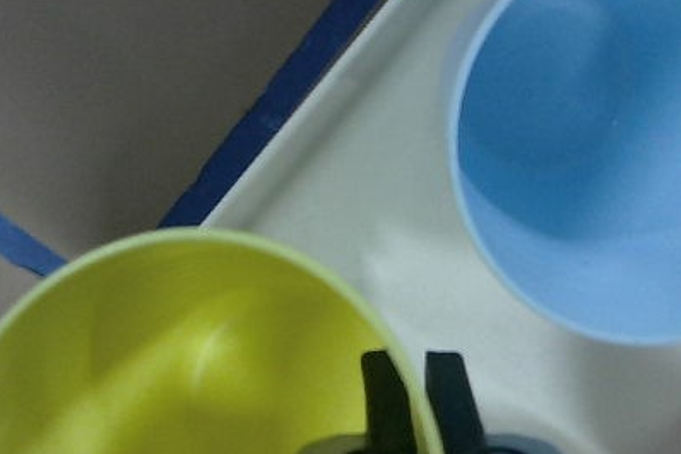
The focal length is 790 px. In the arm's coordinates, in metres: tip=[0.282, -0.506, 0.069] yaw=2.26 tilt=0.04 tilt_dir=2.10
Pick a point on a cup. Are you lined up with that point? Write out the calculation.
Cup: pixel (661, 137)
Spot straight below the gripper: (388, 293)
Offset right in the image: about 0.064 m
Offset up in the image: about 0.047 m
Image right, in the arm's axes = (cos(yaw), sin(yaw)) = (cos(2.26), sin(2.26)) = (-0.636, 0.772)
Image up, in the arm's axes = (-sin(yaw), cos(yaw)) = (-0.772, -0.636)
Move = offset right * image right + offset up * image up = 0.064 * (-0.636, 0.772) + 0.047 * (-0.772, -0.636) = (-0.077, 0.020) m
Goal = tip + move = (0.282, -0.506) + (-0.077, 0.020) = (0.205, -0.486) m
Distance to move = sqrt((-0.077)^2 + 0.020^2) = 0.080 m
Lined up (within 0.02 m)? 0.080 >= 0.02, so no
